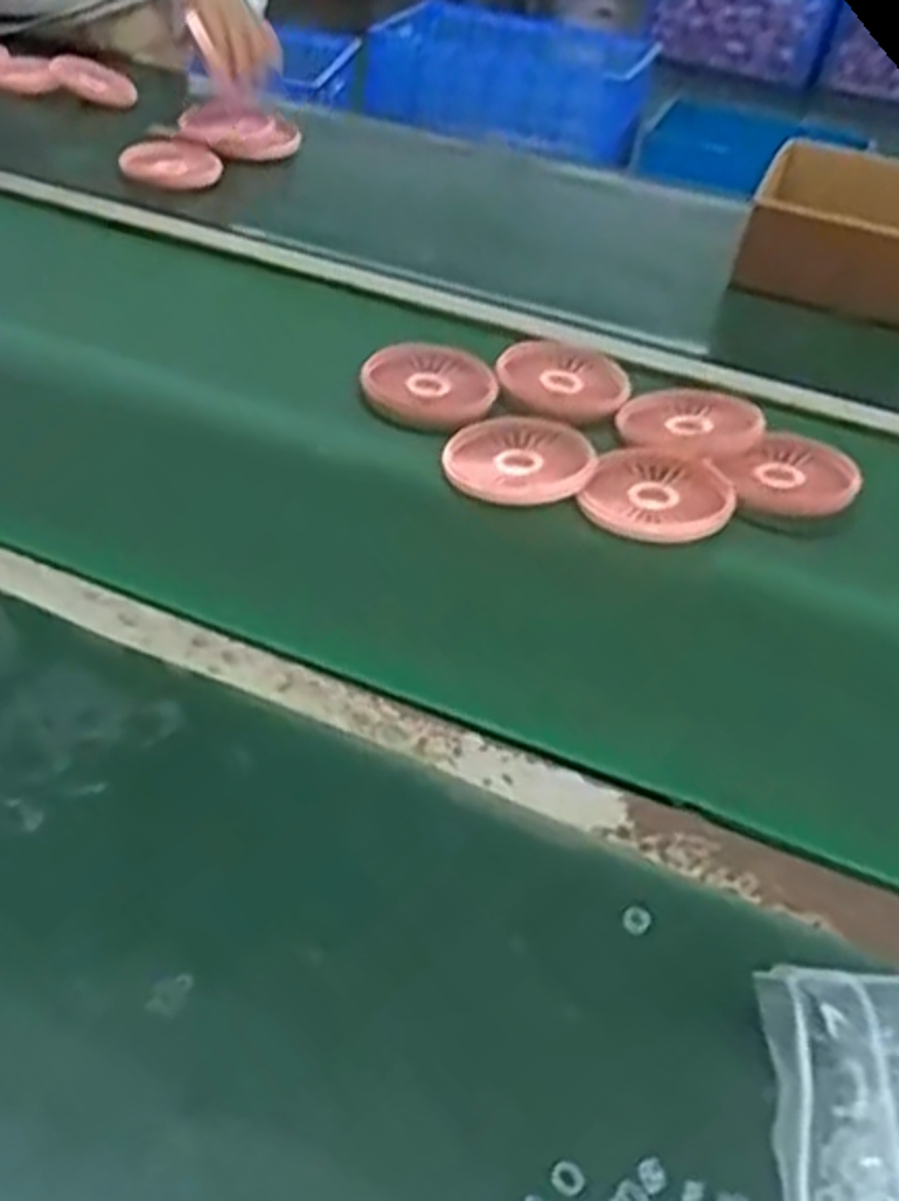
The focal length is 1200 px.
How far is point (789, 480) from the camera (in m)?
0.710
